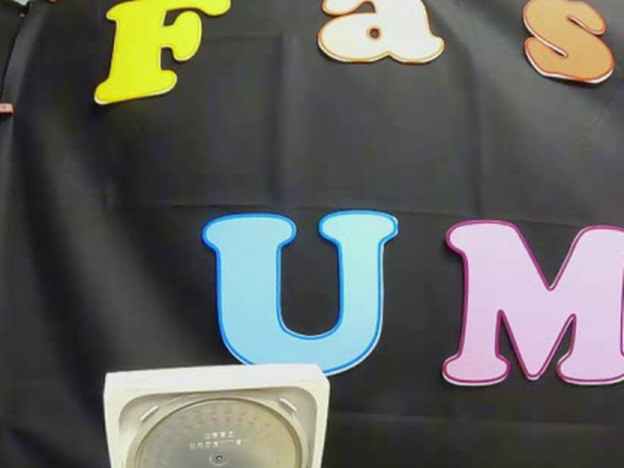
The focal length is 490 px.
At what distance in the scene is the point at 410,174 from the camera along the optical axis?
32.14 inches

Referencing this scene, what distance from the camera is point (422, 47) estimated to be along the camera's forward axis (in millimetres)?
860

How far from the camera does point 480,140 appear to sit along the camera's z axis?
32.02 inches

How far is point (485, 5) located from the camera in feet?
2.852

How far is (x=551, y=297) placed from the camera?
29.44 inches

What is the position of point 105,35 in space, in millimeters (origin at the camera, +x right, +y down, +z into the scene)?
(-437, -535, 936)

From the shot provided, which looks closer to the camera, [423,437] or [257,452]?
[257,452]

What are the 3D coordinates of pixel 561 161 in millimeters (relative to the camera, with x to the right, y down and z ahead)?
(453, -169, 789)

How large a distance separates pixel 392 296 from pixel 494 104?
0.448 metres

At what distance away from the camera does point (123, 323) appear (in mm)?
804

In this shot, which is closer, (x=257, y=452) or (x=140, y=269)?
(x=257, y=452)

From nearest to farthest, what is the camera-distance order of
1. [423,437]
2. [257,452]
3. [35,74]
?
1. [257,452]
2. [423,437]
3. [35,74]

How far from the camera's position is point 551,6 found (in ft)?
2.742

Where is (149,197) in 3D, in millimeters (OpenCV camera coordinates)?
(-297, -85, 853)

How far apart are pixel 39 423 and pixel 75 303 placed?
30.2 cm

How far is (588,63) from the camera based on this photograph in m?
0.803

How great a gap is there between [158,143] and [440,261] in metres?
0.565

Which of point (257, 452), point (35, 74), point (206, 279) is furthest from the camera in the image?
point (35, 74)

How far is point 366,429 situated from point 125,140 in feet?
2.475

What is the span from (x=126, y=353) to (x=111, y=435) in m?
0.406

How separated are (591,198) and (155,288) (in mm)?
815

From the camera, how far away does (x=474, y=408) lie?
0.719 metres
